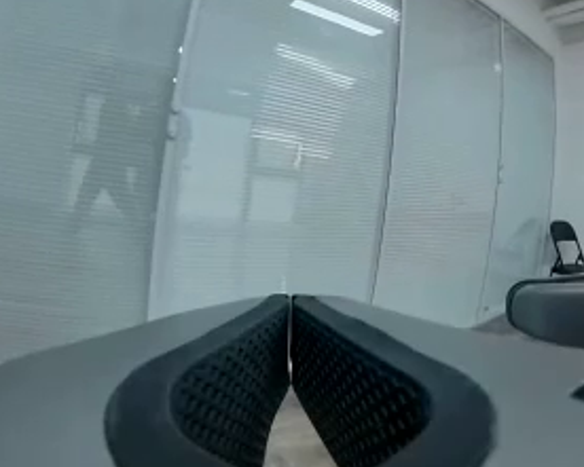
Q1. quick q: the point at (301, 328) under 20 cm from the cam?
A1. yes

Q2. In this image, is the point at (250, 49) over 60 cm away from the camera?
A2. yes

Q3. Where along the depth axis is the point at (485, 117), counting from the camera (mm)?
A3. 2049 mm

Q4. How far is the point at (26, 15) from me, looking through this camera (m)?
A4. 0.809 m

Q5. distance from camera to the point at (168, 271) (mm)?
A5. 1321 mm

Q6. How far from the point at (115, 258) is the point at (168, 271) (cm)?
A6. 22.1 cm

